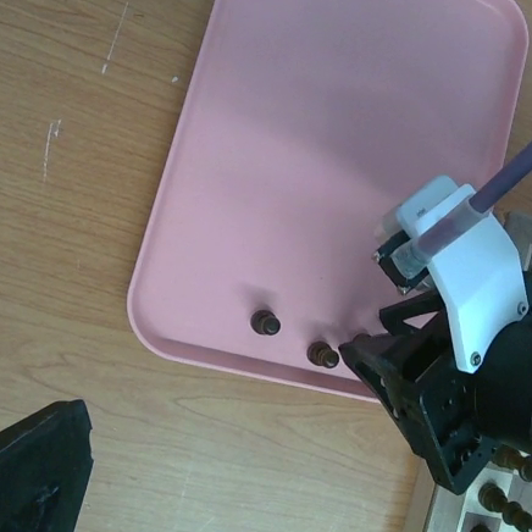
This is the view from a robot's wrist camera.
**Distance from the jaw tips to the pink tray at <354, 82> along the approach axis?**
27.0 centimeters or so.

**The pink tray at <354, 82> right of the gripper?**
yes

